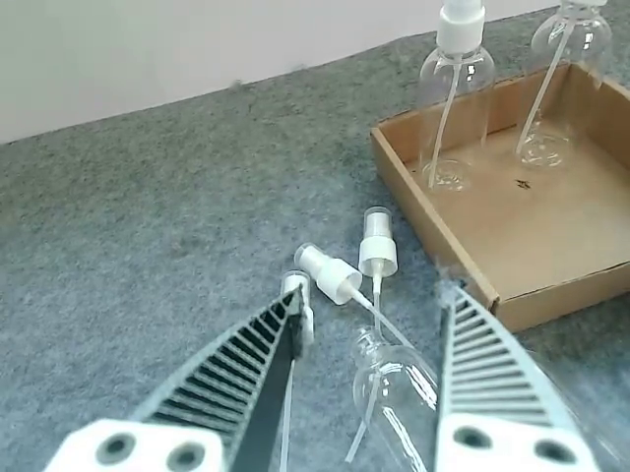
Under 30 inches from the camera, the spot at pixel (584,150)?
yes

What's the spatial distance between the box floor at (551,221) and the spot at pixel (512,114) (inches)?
About 3.7 inches apart.

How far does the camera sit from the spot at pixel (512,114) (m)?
Somewhere near 0.325 meters.

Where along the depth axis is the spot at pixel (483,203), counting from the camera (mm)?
That's 292 millimeters.

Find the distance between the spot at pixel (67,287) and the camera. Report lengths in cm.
Looks like 31.4 centimeters.

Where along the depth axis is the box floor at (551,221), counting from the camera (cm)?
Somewhere near 27.3 centimeters.

